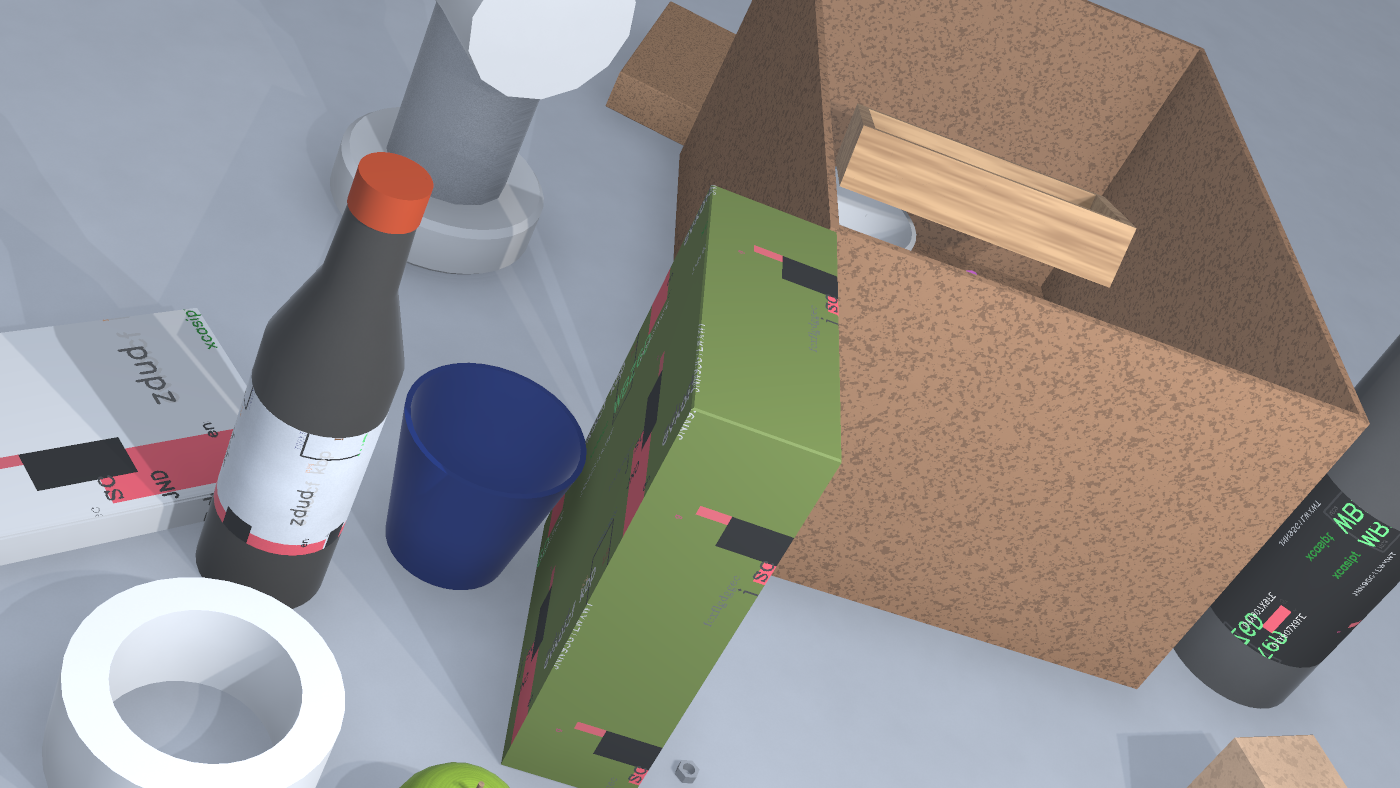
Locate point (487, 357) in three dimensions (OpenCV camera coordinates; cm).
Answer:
(-12.2, -2.1, 97.3)

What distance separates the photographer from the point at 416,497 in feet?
2.60

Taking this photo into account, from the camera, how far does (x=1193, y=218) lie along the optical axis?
3.579 feet

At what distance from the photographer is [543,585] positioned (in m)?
0.82

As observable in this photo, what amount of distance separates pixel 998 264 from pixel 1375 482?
415 mm

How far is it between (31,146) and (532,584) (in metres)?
0.39

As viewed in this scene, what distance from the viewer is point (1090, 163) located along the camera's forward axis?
3.998 feet

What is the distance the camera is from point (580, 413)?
96.9cm

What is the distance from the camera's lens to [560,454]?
32.89 inches

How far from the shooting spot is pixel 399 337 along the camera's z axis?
27.87 inches

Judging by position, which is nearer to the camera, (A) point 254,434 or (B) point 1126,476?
(A) point 254,434

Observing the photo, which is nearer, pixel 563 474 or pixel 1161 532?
pixel 563 474

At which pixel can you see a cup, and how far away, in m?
[487,450], 0.860 m

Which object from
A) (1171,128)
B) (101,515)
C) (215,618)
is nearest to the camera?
(215,618)

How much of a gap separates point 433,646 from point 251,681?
0.10 metres

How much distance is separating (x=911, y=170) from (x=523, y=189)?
0.788ft

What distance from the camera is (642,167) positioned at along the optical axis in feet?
3.91

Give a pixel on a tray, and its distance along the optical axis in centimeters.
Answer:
[983, 195], 99.5 centimeters

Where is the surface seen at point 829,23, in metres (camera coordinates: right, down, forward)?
(0.088, -0.252, 1.154)
